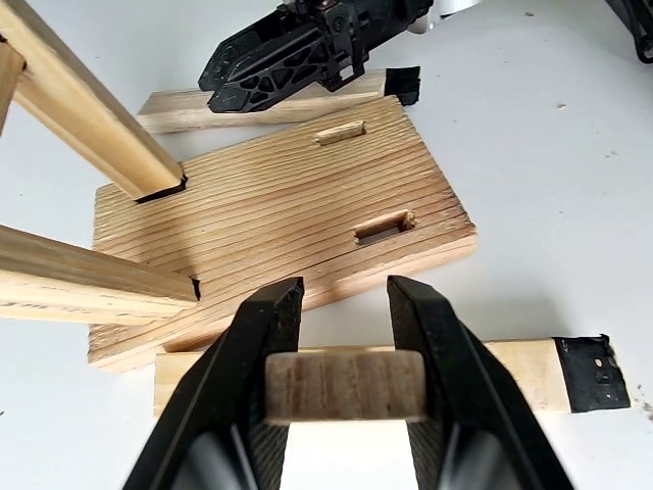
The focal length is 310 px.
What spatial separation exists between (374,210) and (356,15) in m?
0.108

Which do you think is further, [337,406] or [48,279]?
[48,279]

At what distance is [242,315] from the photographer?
7.4cm

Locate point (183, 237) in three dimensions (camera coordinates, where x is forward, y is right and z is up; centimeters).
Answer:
(19.6, -9.8, 1.8)

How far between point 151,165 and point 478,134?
22.9 cm

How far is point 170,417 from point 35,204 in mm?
310

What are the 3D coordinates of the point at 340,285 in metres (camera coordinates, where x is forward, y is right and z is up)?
(0.176, 0.002, -0.011)

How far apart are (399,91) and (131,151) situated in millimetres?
195

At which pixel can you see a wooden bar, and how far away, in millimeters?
(346, 384), 62 millimeters

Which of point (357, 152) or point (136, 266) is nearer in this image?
point (136, 266)

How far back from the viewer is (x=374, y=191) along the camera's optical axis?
19.5 cm

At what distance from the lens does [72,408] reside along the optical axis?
182mm

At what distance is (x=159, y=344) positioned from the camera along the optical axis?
169 millimetres

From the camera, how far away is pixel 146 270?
153 mm

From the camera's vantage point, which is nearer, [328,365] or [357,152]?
[328,365]

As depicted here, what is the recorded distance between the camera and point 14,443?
0.176 meters

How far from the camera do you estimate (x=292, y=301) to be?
91mm

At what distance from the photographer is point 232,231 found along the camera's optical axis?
0.635ft
